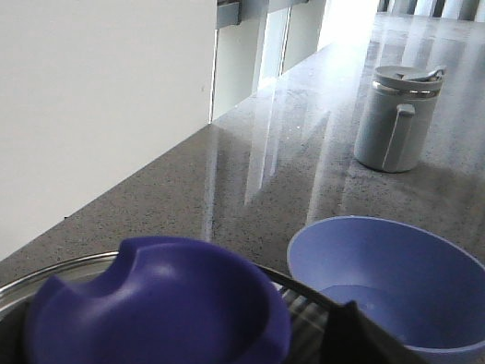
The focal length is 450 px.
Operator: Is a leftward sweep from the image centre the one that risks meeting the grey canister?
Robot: no
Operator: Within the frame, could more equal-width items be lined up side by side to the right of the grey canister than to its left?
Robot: no
